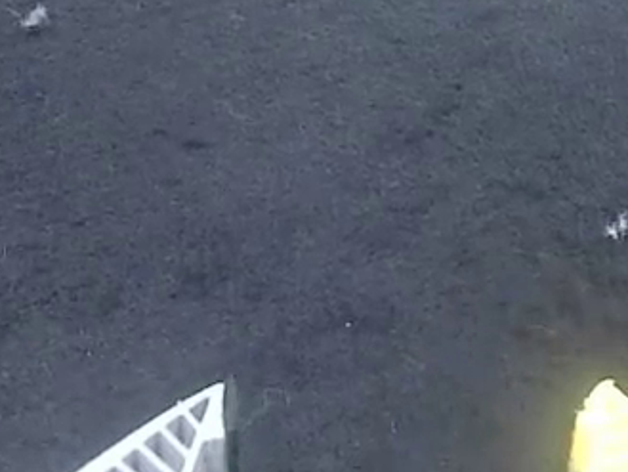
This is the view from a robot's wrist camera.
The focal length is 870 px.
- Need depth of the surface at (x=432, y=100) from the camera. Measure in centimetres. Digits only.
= 27.7
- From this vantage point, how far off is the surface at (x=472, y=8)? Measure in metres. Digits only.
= 0.309
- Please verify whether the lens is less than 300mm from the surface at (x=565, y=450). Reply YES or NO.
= YES
